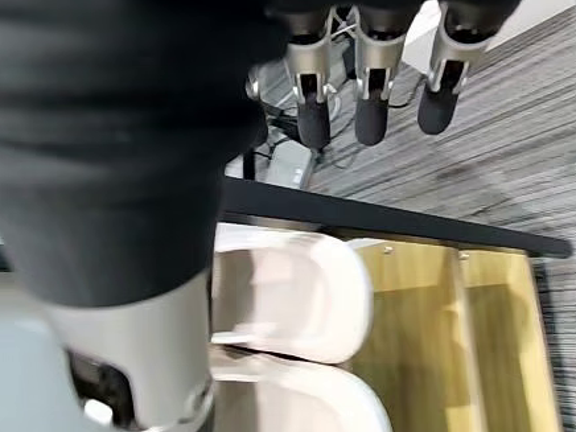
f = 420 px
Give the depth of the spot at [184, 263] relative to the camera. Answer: 61 mm
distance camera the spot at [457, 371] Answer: 418 mm
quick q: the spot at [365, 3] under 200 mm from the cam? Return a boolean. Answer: true
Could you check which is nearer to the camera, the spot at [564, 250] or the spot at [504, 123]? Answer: the spot at [564, 250]
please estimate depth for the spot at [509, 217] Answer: 675 mm
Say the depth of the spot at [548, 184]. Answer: 633 mm
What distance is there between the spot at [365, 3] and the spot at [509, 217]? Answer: 696 mm
